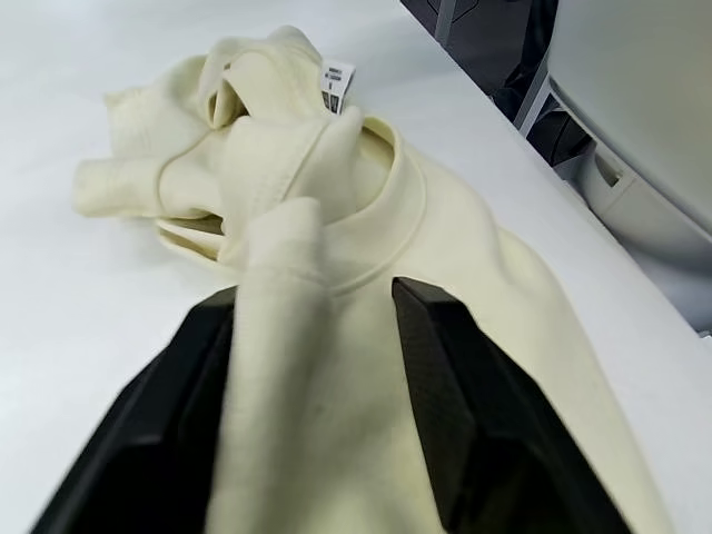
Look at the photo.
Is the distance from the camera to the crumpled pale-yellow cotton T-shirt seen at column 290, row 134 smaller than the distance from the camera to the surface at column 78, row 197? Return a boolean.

True

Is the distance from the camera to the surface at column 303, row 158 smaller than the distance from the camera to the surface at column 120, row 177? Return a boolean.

True

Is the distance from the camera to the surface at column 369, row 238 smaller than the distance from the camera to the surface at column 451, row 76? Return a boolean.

True

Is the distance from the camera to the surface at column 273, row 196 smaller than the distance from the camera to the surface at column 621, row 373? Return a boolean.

True

